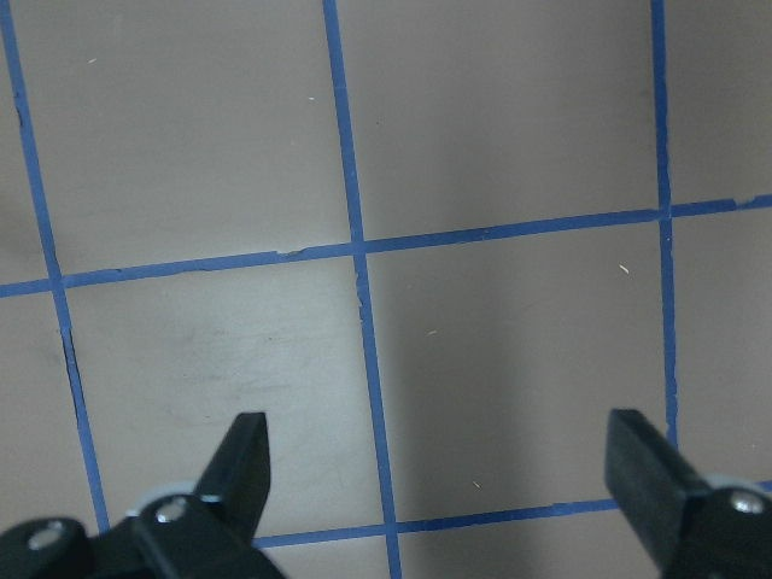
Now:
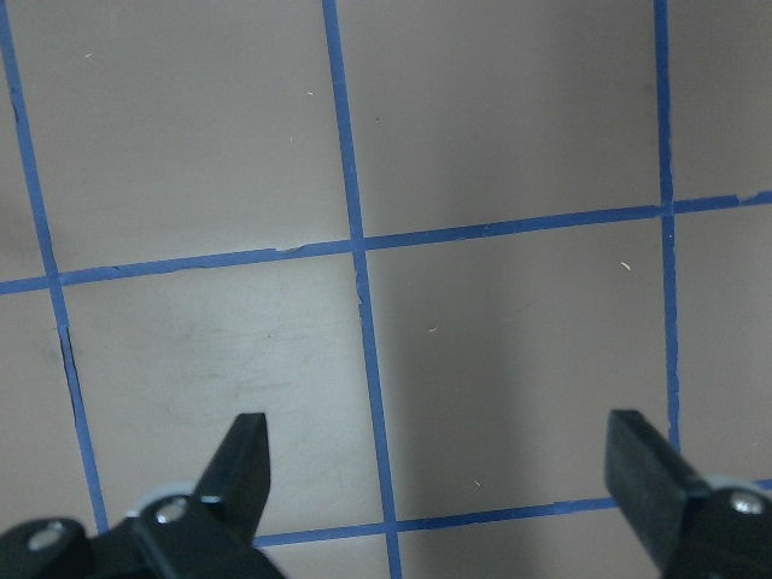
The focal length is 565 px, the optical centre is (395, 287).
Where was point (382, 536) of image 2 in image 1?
[382, 537]
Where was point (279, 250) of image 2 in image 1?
[280, 253]
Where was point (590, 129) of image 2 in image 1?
[588, 134]
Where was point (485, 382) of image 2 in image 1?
[484, 385]
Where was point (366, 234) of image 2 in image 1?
[366, 237]
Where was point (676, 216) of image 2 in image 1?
[673, 220]
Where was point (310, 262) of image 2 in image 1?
[311, 265]
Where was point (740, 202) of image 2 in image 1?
[737, 205]
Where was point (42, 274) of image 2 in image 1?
[46, 276]
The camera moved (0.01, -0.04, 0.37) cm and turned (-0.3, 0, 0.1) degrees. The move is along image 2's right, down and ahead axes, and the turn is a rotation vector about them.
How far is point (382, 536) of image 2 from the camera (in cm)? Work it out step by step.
Same point in image 1: (382, 537)
Lens distortion: small
Without the rotation = (382, 537) rotated by (0.3, 0, -0.1) degrees = (382, 533)
Parallax in y = 533 - 536 = -3 px, too small to triangulate
Depth ≈ 47.3 cm
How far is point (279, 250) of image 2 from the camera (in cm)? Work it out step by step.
Same point in image 1: (280, 253)
Lens distortion: small
Without the rotation = (280, 253) rotated by (0.3, 0, -0.1) degrees = (280, 250)
Parallax in x = 280 - 279 = 1 px, too small to triangulate
Depth ≈ 43.6 cm
